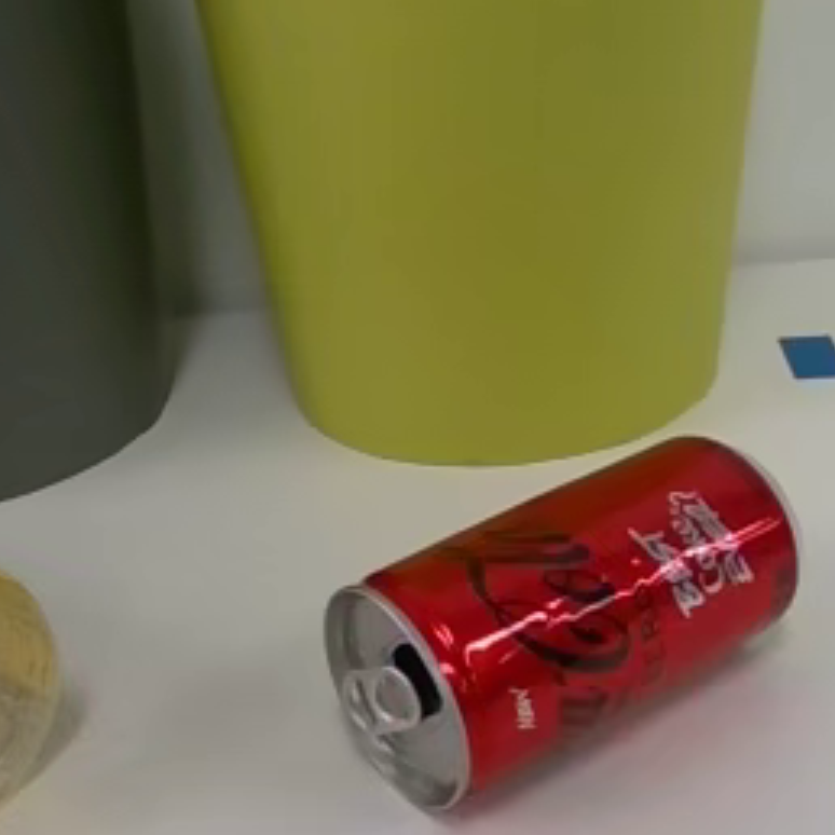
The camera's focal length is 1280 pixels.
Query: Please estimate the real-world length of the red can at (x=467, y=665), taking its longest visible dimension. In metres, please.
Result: 0.112 m
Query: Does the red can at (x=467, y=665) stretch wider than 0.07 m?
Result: no
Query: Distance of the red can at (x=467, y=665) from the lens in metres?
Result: 0.254 m
